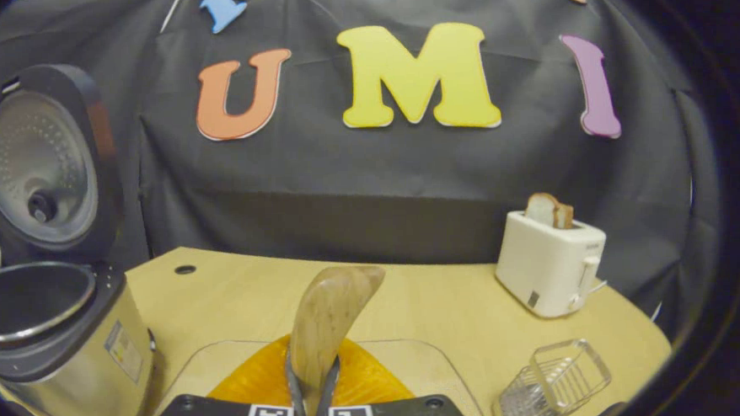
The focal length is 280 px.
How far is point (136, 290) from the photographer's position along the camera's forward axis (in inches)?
14.98

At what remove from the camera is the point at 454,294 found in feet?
1.583

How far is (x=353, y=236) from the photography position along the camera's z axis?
0.680 metres

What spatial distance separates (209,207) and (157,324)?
53.8 centimetres

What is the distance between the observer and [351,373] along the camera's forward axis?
0.091 meters

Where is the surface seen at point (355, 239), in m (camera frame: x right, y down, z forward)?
(-0.035, 0.087, 0.681)

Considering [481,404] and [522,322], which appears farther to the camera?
[522,322]

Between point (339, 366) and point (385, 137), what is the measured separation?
0.593m

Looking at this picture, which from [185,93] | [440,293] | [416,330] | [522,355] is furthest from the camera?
[185,93]

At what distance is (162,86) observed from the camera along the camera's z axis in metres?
0.738

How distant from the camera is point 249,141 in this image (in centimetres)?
70.1

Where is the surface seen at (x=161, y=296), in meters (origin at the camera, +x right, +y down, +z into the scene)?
(-0.382, 0.183, 0.382)

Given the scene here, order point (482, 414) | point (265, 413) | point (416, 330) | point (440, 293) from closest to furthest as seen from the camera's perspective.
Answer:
point (265, 413) < point (482, 414) < point (416, 330) < point (440, 293)

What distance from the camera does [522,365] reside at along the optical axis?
0.259m

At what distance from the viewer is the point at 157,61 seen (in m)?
0.720

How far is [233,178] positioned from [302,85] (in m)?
0.355

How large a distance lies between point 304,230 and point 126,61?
1.056m

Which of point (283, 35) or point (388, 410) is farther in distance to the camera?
point (283, 35)

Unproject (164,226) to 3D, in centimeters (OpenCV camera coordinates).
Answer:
(-74.4, 6.3, 80.9)

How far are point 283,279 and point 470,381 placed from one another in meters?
0.419

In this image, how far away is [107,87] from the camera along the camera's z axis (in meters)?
0.570

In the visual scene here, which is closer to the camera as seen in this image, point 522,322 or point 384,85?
point 522,322

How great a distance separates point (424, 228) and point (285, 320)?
0.397 m
